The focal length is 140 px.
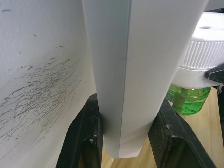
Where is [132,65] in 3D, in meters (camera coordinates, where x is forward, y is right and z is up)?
(0.049, 0.007, 0.007)

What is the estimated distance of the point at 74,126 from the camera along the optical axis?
0.201ft

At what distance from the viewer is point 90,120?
2.44 inches

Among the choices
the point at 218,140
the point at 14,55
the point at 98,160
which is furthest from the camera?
the point at 218,140

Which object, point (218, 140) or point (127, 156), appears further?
point (218, 140)

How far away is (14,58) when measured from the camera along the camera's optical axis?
9.6cm

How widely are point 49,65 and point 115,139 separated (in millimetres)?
94

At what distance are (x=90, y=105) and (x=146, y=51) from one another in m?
0.040

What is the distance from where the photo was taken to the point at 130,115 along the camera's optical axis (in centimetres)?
6.2

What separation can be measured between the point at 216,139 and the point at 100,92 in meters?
0.433

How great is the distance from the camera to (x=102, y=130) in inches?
2.90

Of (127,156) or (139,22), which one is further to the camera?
(127,156)

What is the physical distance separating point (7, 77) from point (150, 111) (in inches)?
3.90

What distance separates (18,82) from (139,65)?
0.100 m

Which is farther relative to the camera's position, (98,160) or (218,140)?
(218,140)

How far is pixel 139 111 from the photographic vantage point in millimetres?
61

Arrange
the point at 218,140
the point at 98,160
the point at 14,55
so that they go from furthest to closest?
the point at 218,140 > the point at 14,55 > the point at 98,160

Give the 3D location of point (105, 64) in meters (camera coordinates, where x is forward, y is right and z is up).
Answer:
(0.050, -0.002, 0.007)

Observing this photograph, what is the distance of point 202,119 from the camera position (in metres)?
0.408

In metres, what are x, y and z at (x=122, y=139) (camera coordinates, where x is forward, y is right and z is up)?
(0.078, 0.006, -0.031)

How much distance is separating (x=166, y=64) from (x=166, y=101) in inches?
1.13

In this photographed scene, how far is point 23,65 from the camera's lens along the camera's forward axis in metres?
0.104

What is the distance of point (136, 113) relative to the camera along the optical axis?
6.1 centimetres
